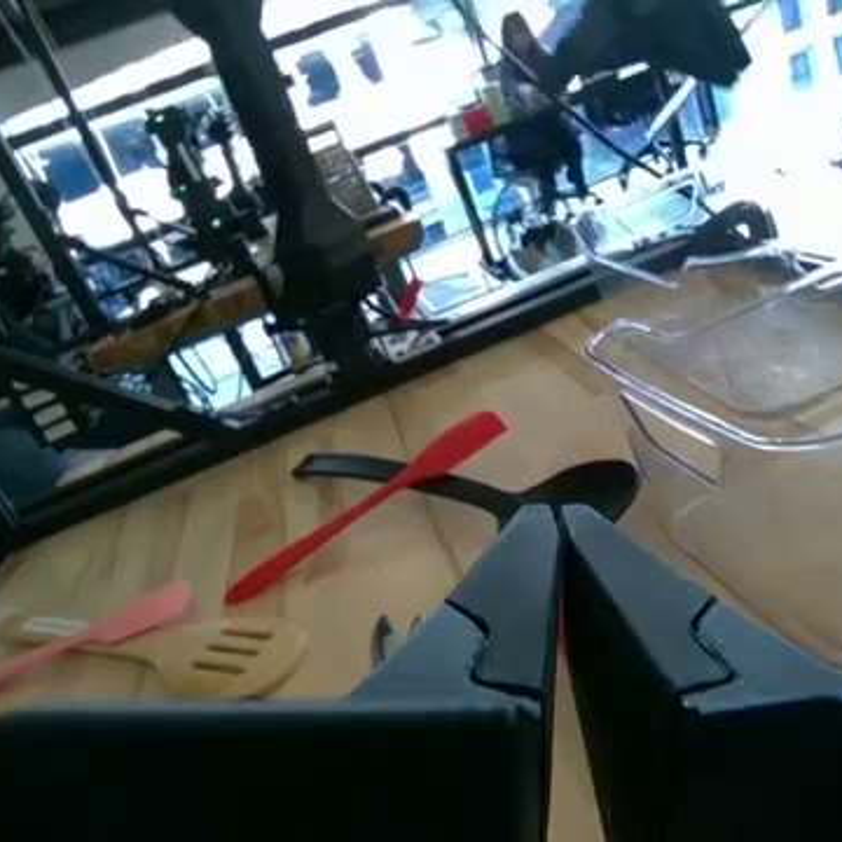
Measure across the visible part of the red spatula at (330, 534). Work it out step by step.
True span ≈ 20.3 cm
Endpoints: (232, 604), (497, 416)
Span in pixels = √((497 - 232)² + (604 - 416)²) = 325 px
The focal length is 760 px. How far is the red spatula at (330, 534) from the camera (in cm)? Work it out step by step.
Distance from the camera = focal length · true span / span in pixels = 760 · 20.3 / 325 = 47.5 cm
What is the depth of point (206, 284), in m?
1.666
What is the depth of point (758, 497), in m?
0.270
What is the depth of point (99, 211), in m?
3.884
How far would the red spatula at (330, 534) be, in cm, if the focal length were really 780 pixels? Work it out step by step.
Distance from the camera = focal length · true span / span in pixels = 780 · 20.3 / 325 = 48.7 cm
